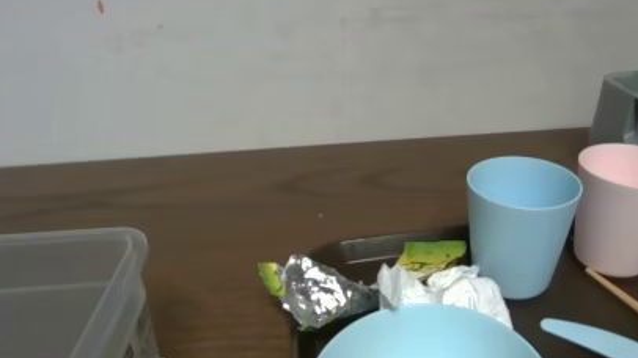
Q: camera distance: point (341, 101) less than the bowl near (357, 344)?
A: No.
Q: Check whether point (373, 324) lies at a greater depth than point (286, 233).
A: No.
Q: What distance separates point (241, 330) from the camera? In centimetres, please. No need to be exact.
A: Close to 35 cm.
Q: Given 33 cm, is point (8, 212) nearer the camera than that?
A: No.
